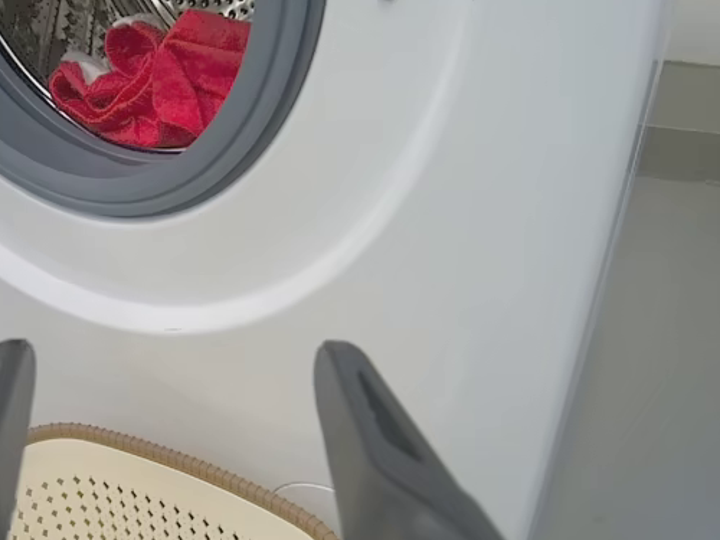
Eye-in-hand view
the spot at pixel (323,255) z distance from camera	0.36 m
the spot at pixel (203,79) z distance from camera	0.41 m
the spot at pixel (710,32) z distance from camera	0.98 m
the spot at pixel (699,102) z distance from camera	0.96 m
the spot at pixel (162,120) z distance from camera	0.44 m
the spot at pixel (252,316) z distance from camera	0.40 m
